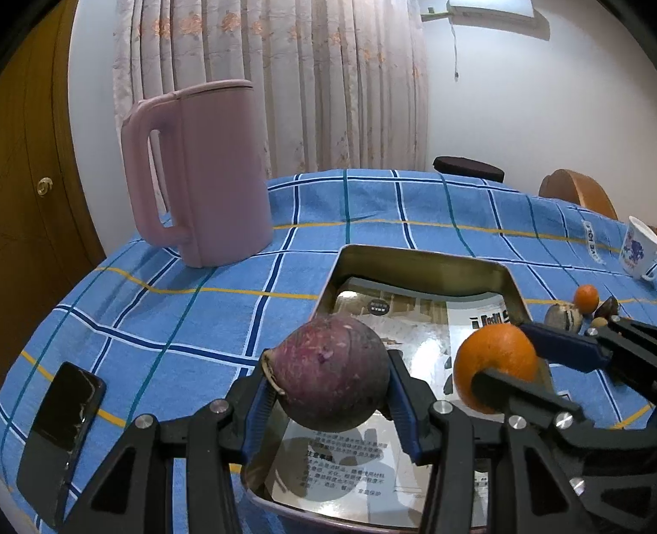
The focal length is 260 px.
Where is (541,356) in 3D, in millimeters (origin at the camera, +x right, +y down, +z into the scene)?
(116, 45, 101)

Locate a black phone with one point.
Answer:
(60, 426)

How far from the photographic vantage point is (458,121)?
6.752ft

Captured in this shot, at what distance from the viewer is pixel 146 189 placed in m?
0.199

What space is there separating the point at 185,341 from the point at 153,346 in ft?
0.114

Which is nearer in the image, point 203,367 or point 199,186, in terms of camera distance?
point 203,367

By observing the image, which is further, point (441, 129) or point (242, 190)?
point (441, 129)

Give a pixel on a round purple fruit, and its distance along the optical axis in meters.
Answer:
(330, 370), 0.082 meters

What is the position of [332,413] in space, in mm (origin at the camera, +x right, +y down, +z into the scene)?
(2, 50, 80)

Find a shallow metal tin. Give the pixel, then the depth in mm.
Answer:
[424,259], 213 mm

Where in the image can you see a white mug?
(638,254)

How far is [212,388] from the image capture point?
0.158 metres

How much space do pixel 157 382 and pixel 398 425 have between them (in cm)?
17.7

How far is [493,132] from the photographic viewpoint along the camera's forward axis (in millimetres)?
1915

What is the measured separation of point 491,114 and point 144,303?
110.43 inches

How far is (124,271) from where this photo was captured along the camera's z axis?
25.7cm

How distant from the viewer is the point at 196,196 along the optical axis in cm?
25.6

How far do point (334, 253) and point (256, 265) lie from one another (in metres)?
0.091

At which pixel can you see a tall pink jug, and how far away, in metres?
[201, 173], 0.247 metres

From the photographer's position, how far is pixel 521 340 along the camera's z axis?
0.327 ft

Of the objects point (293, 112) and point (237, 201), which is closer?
point (237, 201)

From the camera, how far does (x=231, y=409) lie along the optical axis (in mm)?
70
